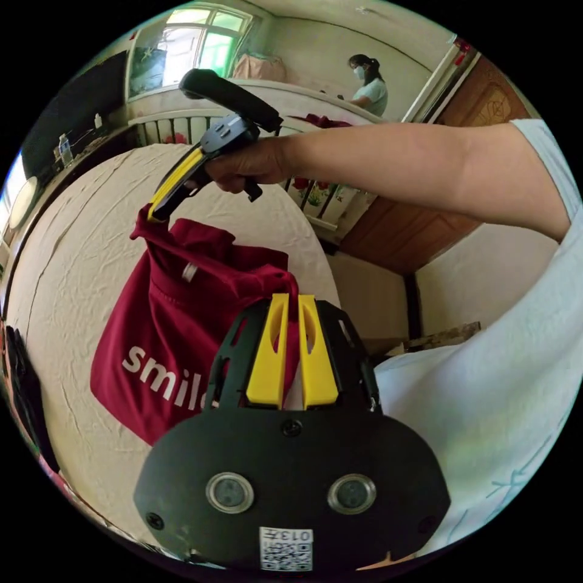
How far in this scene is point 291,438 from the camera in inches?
1.69

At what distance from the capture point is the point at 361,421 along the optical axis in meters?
0.047

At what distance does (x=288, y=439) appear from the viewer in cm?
4.2

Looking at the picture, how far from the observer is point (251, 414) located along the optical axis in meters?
0.049

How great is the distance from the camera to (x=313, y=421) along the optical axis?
0.048 meters

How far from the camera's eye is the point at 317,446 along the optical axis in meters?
0.040

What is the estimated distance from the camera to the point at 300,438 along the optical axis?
0.043 metres

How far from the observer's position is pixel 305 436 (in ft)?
0.143

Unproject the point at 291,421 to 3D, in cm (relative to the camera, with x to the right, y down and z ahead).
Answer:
(-0.1, 4.2, 4.8)

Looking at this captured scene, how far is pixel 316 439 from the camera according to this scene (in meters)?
0.042
